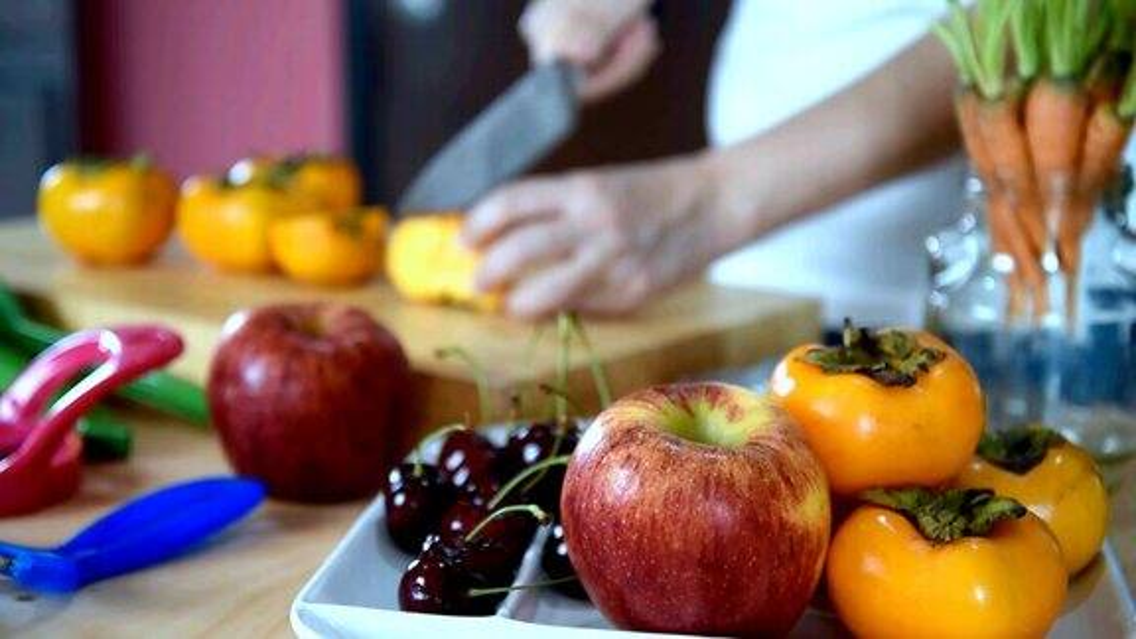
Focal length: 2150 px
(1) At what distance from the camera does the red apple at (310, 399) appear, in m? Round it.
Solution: It's roughly 0.84 m from the lens.
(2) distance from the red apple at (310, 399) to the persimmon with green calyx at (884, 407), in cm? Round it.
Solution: approx 25 cm
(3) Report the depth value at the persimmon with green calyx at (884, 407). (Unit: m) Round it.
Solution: Approximately 0.70 m.
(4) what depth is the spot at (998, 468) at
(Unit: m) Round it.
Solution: Somewhere near 0.74 m.
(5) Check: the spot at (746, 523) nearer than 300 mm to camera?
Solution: No
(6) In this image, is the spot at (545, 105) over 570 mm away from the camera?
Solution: Yes
